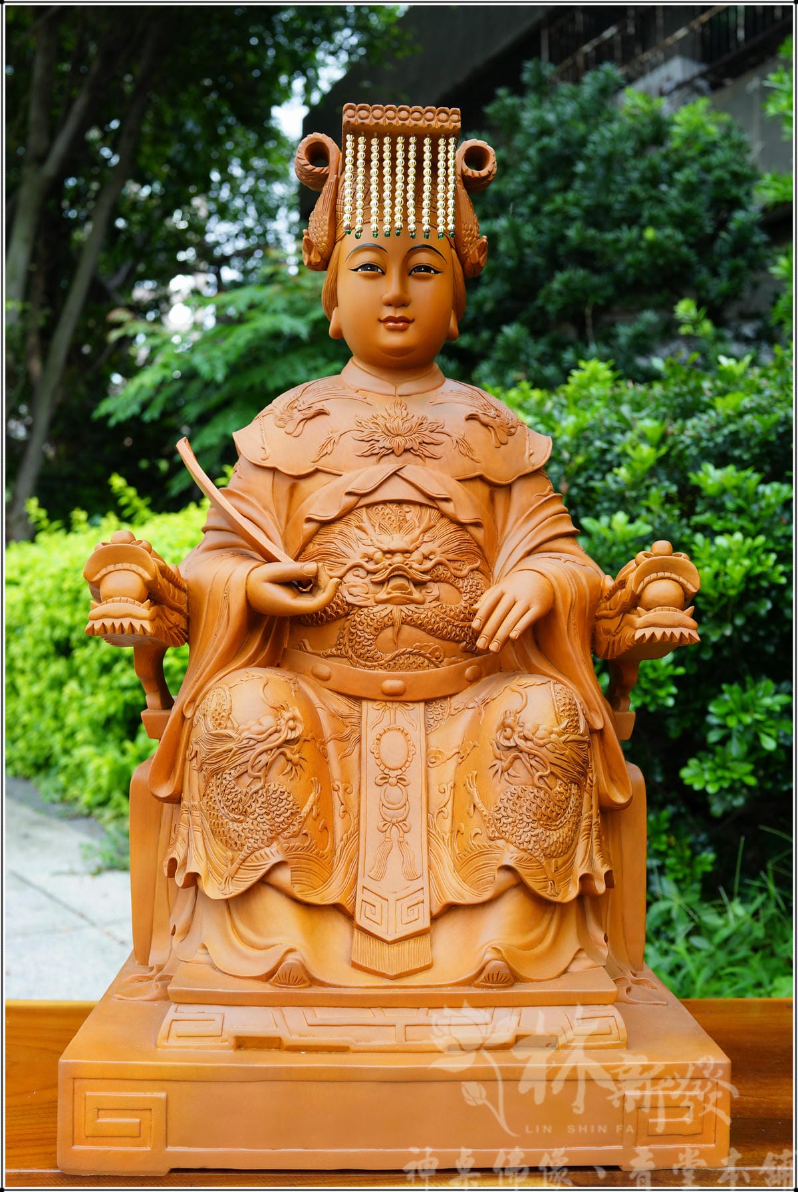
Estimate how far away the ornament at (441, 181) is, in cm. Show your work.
Opposite edges: (441, 137), (439, 238)
True span ≈ 9.1 cm
Apparent span = √((441 − 439)² + (238 − 137)²) = 101 px
Focal length ≈ 1160 px
Depth = focal length × true span ÷ apparent span = 1160 × 9.1 ÷ 101 = 104.5 cm
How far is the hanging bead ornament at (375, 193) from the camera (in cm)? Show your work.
Opposite edges: (374, 137), (374, 236)
True span ≈ 8.8 cm
Apparent span = 236 − 137 = 99 px
Depth = focal length × true span ÷ apparent span = 1160 × 8.8 ÷ 99 = 103.1 cm
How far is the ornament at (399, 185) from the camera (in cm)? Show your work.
Opposite edges: (400, 135), (398, 234)
True span ≈ 8.9 cm
Apparent span = √((400 − 398)² + (234 − 135)²) = 99 px
Depth = focal length × true span ÷ apparent span = 1160 × 8.9 ÷ 99 = 104.3 cm
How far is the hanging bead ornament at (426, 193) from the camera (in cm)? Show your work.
Opposite edges: (428, 137), (425, 238)
True span ≈ 9.1 cm
Apparent span = √((428 − 425)² + (238 − 137)²) = 101 px
Depth = focal length × true span ÷ apparent span = 1160 × 9.1 ÷ 101 = 104.5 cm
